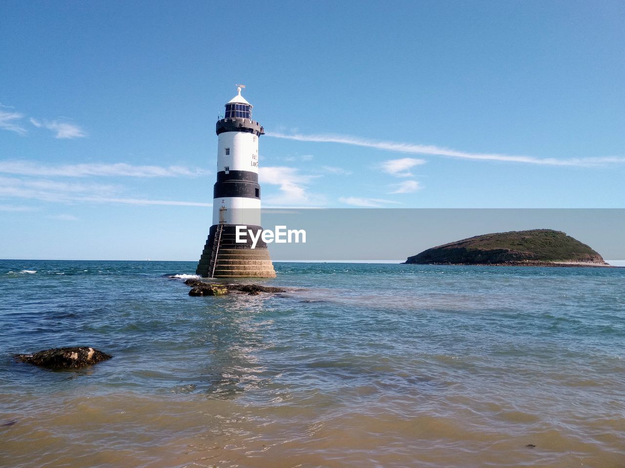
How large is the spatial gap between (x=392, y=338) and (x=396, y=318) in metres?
4.09

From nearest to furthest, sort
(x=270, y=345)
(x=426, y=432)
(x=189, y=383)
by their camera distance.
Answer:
1. (x=426, y=432)
2. (x=189, y=383)
3. (x=270, y=345)

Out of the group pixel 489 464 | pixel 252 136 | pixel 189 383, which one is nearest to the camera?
pixel 489 464

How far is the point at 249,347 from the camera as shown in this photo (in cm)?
991

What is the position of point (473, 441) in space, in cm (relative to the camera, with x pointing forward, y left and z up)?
(468, -187, -241)

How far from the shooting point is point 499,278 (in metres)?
50.0

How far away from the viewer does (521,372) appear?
25.1 ft

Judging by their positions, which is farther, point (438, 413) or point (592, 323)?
point (592, 323)

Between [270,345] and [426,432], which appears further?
[270,345]

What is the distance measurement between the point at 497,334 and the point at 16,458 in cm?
1132

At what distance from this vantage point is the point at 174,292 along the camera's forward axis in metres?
25.1

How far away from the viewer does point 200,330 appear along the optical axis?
1209 cm

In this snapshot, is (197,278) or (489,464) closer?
(489,464)

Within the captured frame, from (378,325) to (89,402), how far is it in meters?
9.12

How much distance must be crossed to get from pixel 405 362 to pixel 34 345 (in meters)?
8.71

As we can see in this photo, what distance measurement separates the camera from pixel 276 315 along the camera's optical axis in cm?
1570

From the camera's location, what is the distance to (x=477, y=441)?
4.67m

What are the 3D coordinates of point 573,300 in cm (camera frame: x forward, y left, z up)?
(2225, -1438, -367)

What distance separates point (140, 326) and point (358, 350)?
7161mm

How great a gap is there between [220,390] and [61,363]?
11.6 ft

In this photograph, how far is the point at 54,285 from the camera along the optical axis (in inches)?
1200

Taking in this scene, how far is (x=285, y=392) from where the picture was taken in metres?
6.38

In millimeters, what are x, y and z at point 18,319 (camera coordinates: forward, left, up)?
(13695, 9959, -2889)
